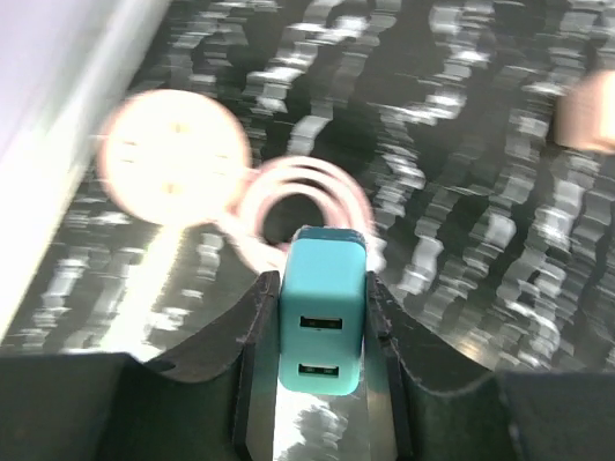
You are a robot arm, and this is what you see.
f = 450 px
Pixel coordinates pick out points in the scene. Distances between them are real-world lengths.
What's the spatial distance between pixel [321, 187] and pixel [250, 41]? 132 mm
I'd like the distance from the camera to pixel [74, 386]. 33 mm
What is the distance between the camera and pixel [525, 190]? 405 mm
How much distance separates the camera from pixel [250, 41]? 365 mm
